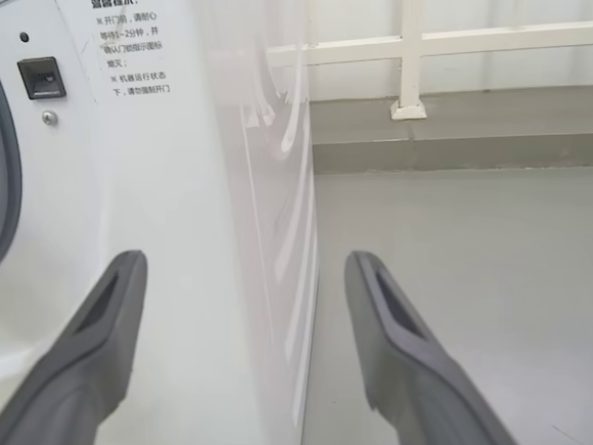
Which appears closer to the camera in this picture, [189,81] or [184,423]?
[189,81]

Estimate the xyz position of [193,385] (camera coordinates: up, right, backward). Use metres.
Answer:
(-0.120, -0.077, -0.359)

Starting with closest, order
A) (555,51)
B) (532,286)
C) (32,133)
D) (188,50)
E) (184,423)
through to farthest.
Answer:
1. (188,50)
2. (32,133)
3. (184,423)
4. (532,286)
5. (555,51)

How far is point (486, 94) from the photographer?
1.316m

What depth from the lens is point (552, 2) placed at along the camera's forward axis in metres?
1.158

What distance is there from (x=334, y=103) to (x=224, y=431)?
111.0 cm

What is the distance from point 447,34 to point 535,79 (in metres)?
0.284

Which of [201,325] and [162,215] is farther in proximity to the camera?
[201,325]

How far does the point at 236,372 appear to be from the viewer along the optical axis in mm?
347

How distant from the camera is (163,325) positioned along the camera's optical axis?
328 millimetres

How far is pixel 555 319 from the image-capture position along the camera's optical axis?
761mm

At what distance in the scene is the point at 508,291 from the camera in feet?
2.687

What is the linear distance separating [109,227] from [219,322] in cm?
9.3

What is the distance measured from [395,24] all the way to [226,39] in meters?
1.039

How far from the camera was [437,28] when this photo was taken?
1.209 metres

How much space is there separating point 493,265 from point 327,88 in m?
0.671

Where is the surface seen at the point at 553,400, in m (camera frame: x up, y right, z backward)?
(-0.217, 0.309, -0.645)

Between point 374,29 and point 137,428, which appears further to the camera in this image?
point 374,29

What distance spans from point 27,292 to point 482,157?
100.1 cm

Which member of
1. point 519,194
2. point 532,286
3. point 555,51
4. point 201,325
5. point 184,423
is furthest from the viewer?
point 555,51

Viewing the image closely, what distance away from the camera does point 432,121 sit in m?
1.218

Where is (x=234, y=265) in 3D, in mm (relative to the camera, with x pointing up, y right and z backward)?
(-26, -38, -296)

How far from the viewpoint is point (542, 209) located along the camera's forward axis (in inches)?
39.49
